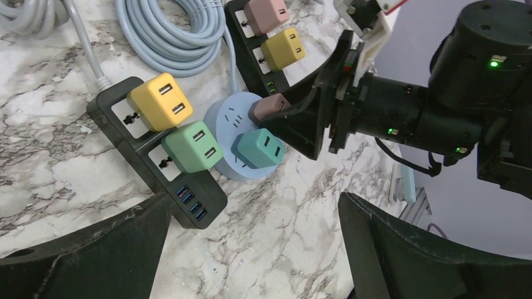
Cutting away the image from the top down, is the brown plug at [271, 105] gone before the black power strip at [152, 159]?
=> Yes.
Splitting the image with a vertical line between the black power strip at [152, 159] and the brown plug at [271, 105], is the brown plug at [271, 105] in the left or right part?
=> Right.
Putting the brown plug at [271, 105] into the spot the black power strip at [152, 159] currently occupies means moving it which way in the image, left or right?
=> Left.
